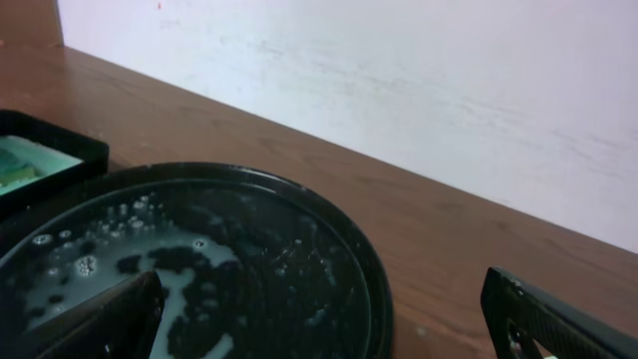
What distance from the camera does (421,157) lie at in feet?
1.947

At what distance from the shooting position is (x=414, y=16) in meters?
0.518

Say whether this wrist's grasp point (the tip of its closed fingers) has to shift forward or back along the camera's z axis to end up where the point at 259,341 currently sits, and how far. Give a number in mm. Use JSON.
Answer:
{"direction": "forward", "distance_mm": 161}

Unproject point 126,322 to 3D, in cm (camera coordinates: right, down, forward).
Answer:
(-4.7, 3.6, 7.9)

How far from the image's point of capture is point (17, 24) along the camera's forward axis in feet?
2.571

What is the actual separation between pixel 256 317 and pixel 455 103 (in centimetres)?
45.7

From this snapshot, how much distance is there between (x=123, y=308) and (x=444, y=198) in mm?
536

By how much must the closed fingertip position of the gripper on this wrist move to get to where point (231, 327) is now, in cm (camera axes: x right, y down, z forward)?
(-6.8, 8.6, 16.6)

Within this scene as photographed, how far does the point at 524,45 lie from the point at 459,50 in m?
0.090

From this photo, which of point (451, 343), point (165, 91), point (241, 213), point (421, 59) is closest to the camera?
point (451, 343)

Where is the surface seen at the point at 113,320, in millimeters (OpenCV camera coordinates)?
(-47, 33, 74)

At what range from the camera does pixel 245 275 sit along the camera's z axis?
310mm

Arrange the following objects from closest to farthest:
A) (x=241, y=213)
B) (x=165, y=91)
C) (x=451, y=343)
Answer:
(x=451, y=343), (x=241, y=213), (x=165, y=91)

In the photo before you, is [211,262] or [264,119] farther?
[264,119]

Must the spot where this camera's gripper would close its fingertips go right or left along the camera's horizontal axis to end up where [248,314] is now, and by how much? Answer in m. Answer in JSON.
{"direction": "left", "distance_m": 0.057}

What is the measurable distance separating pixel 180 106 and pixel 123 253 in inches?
16.99

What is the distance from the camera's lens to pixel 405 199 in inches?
20.28

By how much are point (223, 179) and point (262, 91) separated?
0.996 feet

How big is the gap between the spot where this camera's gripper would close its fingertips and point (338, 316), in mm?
217

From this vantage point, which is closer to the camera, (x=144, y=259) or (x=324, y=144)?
(x=144, y=259)

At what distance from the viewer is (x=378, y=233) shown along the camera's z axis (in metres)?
0.420

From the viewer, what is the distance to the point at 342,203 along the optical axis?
0.465 metres

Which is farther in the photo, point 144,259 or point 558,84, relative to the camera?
point 558,84

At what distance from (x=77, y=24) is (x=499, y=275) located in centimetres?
108.5

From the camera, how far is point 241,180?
1.441ft

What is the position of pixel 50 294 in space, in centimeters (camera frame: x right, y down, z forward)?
(-21.0, 9.2, 25.3)

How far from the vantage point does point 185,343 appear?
24.2 centimetres
